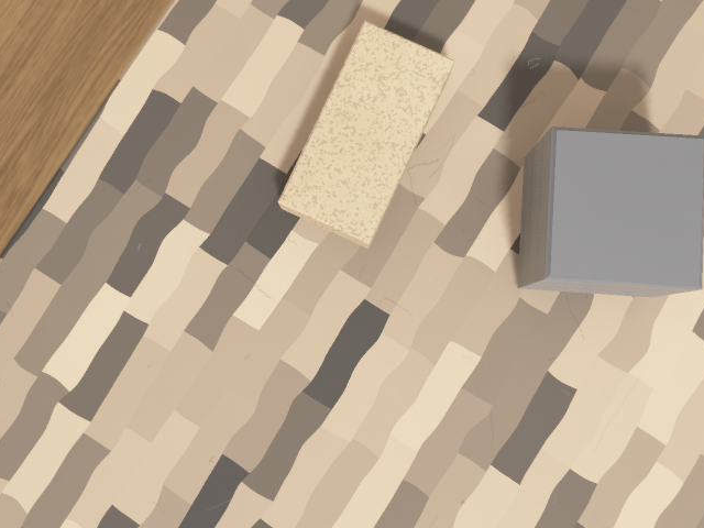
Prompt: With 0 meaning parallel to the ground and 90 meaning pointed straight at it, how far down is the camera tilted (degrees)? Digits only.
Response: 85

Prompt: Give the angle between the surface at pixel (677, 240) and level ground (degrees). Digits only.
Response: 0

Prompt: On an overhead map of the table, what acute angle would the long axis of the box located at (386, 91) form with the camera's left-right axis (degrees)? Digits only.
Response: 65

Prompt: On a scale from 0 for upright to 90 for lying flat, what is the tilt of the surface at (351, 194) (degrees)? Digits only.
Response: 90

